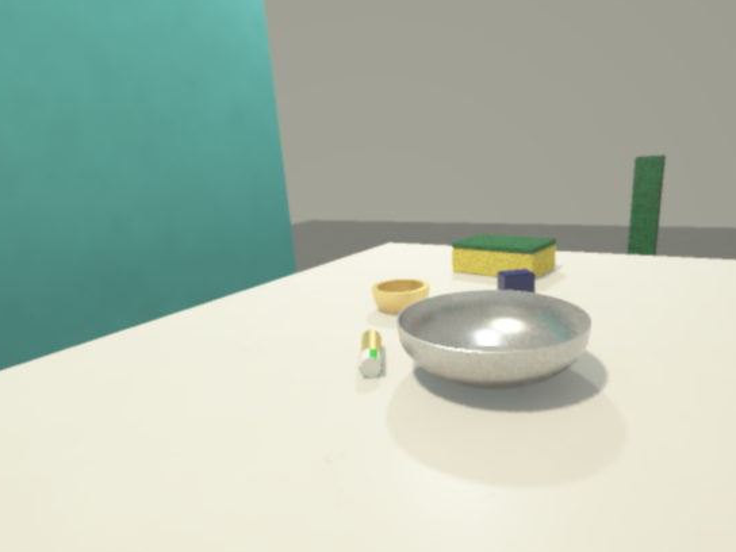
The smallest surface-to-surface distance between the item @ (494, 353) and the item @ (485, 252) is 6.1 inches.
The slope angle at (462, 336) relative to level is 32°.
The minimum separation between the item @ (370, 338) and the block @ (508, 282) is 5.6 inches.
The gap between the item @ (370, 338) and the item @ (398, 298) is 2.6 inches.
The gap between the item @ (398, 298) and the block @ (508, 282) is 2.6 inches.
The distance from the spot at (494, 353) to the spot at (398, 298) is 6.8 inches.
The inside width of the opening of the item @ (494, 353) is 4.4 inches.
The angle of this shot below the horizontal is 14°.
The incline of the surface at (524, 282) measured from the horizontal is 88°.
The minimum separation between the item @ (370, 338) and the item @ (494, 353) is 0.7 inches.
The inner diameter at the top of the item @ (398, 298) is 1.7 inches.
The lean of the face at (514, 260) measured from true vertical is 2°.
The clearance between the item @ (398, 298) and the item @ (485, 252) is 4.2 inches.
